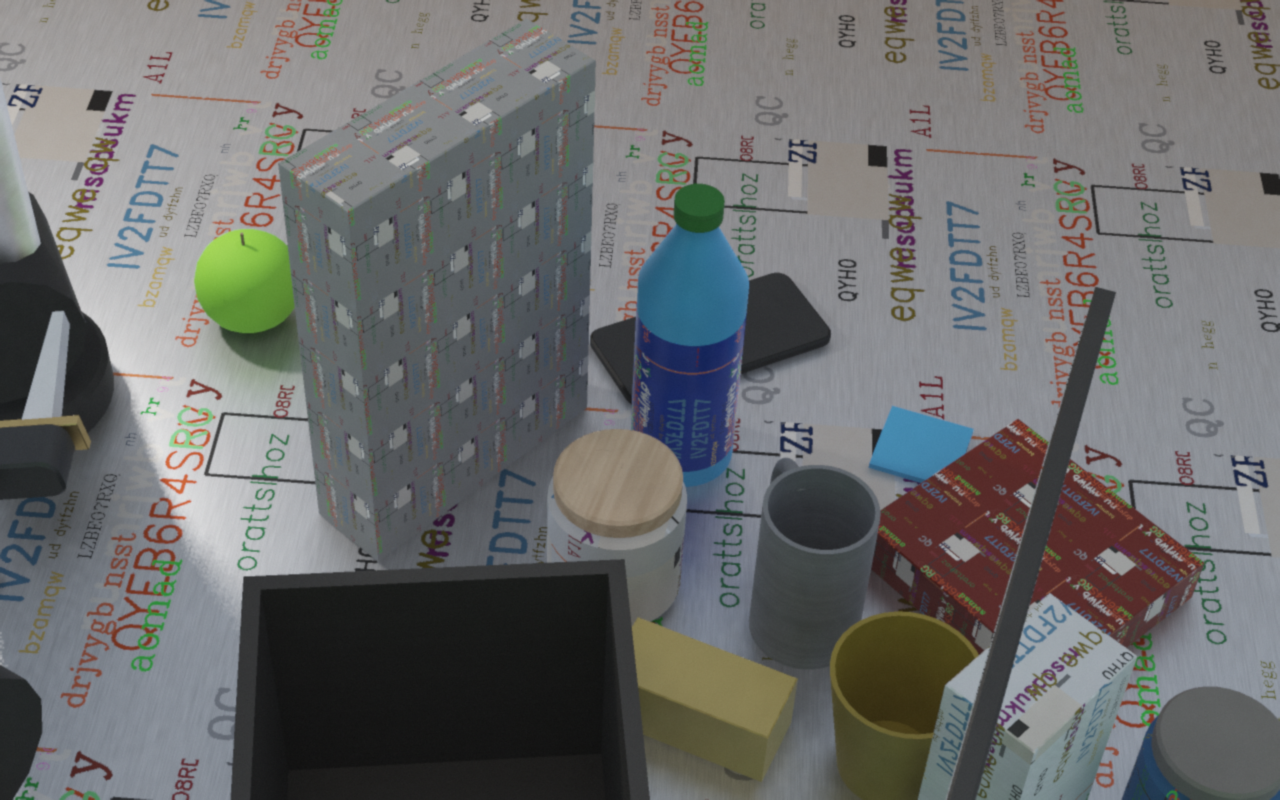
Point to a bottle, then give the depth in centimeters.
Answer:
(691, 338), 126.4 centimeters

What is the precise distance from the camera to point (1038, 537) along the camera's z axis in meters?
0.688

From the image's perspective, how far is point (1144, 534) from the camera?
1.300 m

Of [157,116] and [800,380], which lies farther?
[157,116]

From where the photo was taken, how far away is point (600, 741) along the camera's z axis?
120.3 cm

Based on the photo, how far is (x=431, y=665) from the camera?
1.136 m

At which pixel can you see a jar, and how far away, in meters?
(621, 513), 1.210 meters

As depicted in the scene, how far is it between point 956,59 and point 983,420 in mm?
408

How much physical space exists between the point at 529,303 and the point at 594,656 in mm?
249

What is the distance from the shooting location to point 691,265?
1.241 m

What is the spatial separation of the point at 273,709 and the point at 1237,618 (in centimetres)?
60.3

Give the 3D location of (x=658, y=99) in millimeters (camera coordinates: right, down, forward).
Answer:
(15, -239, 1646)

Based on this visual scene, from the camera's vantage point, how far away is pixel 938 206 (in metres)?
1.568

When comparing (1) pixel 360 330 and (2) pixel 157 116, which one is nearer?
(1) pixel 360 330

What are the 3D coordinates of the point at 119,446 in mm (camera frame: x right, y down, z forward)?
(-344, 31, 1370)

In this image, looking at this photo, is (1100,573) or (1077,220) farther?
(1077,220)

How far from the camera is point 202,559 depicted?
1306mm

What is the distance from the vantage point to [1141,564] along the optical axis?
4.210 feet

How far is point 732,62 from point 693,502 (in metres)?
0.476
